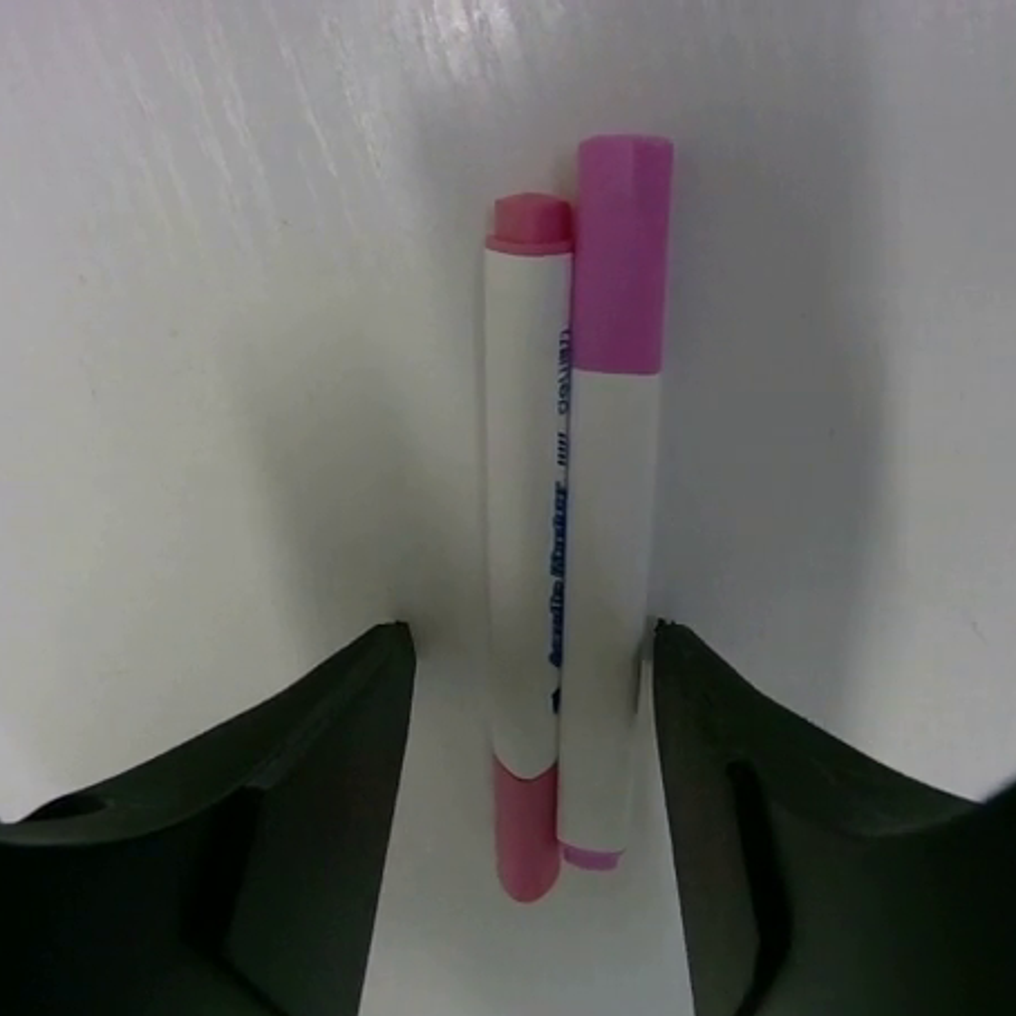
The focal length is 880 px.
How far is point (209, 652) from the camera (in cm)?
15.1
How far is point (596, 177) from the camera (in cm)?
11.3
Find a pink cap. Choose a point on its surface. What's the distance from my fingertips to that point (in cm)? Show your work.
Where the fingertips would meet: pixel (526, 645), depth: about 14.9 cm
Pink cap: pixel (625, 171), depth: about 11.1 cm
Ahead = object depth - fingertip depth = 11.1 - 14.9 = -3.8 cm
Right of the fingertips: about 1.4 cm
Down from the fingertips: about -6.5 cm
Straight-line distance = sqrt(ahead^2 + right^2 + down^2) = sqrt((-3.8)^2 + 1.4^2 + (-6.5)^2) = 7.7 cm
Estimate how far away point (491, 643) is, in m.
0.15
